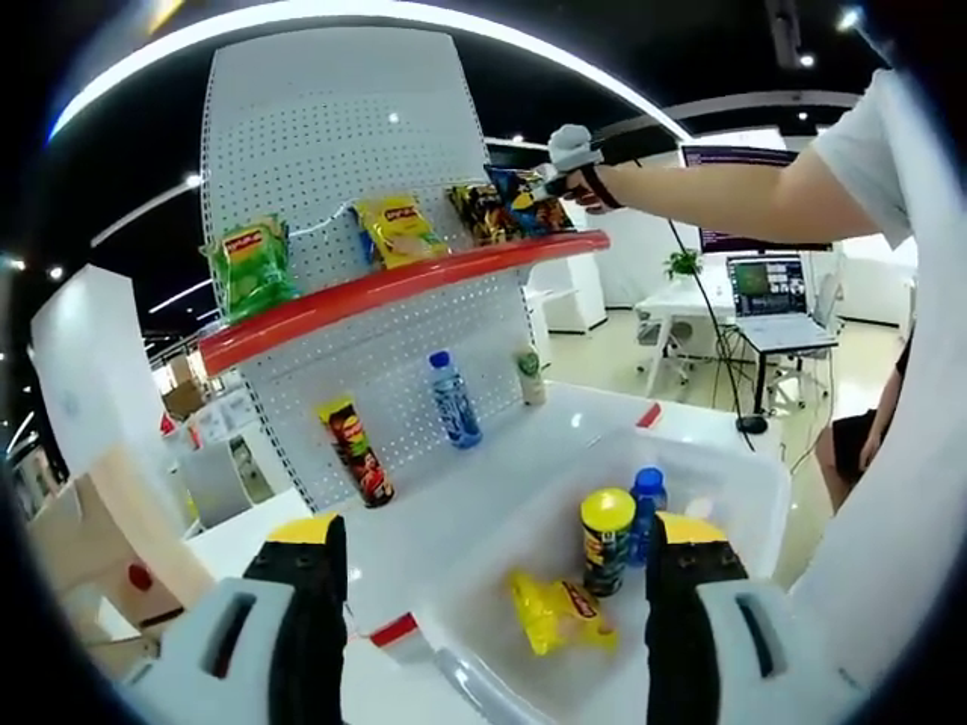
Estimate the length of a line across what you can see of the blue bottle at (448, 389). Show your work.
Actual size ≈ 21.3 cm
Opposite edges: (436, 352), (468, 448)
Size in the image = sqrt((468 - 436)^2 + (448 - 352)^2) = 101 px
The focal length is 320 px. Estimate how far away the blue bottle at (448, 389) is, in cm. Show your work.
Distance from the camera = focal length * actual size / size in the image = 320 * 21.3 / 101 = 67.5 cm
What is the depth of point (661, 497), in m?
0.375
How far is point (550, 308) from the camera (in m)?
4.577
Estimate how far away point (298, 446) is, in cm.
53.1
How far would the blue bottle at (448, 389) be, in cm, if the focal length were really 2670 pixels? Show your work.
Distance from the camera = focal length * actual size / size in the image = 2670 * 21.3 / 101 = 563.1 cm
